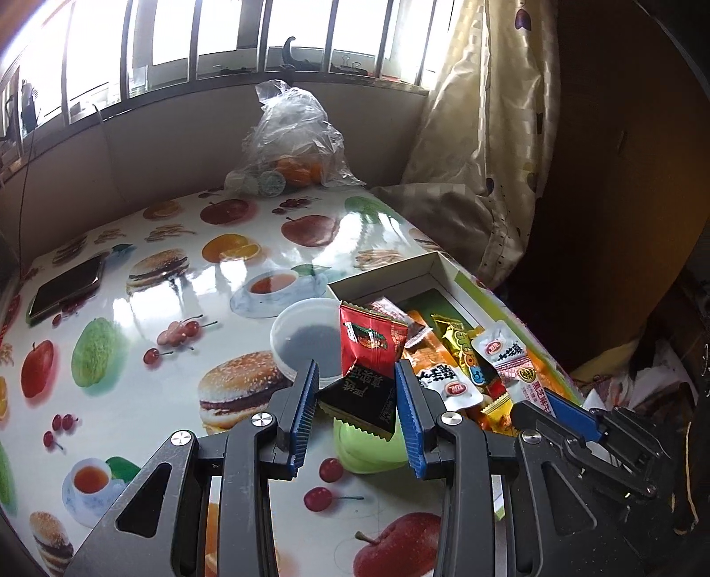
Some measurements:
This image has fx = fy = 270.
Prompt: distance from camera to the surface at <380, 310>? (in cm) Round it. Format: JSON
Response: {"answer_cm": 25}

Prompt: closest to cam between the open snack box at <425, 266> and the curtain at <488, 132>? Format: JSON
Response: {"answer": "open snack box"}

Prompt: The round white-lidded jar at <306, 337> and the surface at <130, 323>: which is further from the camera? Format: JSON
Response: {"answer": "surface at <130, 323>"}

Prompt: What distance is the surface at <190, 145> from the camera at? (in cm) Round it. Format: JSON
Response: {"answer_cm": 40}

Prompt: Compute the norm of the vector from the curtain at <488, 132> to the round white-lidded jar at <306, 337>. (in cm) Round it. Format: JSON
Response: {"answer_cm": 60}

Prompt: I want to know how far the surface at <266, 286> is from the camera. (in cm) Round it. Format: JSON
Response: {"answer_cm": 29}

